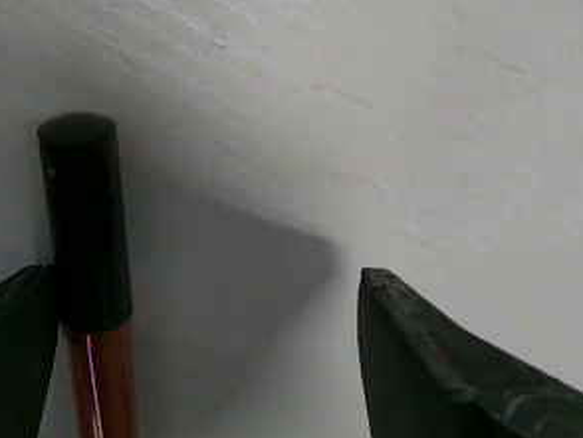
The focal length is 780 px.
Which has the larger distance to the camera, the surface at (x=431, y=238) or the surface at (x=381, y=361)? Answer: the surface at (x=431, y=238)
The surface at (x=32, y=12) or the surface at (x=346, y=423), which one's closer? Answer: the surface at (x=32, y=12)
Which object has the greater depth, the surface at (x=282, y=359) or the surface at (x=102, y=121)? Answer: the surface at (x=282, y=359)
For the log: distance between the surface at (x=102, y=121) and the surface at (x=342, y=329) (centimeters)? No need to be exact. Answer: 7 cm
At what distance from the camera does the surface at (x=342, y=329) appear (centimeters)? No need to be exact. Answer: 17 cm
Measure the straight-line distance from the surface at (x=431, y=238) to the surface at (x=381, y=361). (in centimeters) No need to be exact. Answer: 5 cm
